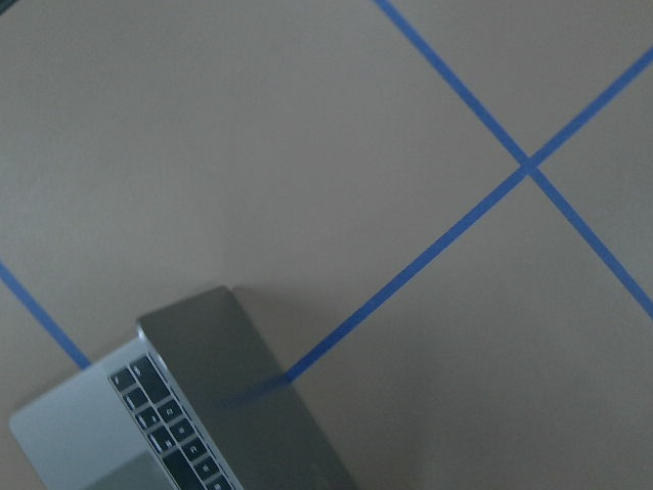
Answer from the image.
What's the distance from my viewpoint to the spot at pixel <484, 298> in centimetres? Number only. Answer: 40.9
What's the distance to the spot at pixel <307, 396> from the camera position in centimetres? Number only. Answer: 40.4
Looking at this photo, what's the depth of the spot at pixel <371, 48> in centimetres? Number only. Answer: 40.7
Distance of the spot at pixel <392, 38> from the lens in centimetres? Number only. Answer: 40.7
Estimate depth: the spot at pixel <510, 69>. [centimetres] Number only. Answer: 40.9
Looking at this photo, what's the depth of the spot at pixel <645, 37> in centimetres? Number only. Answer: 41.0
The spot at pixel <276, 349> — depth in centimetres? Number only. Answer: 40.3
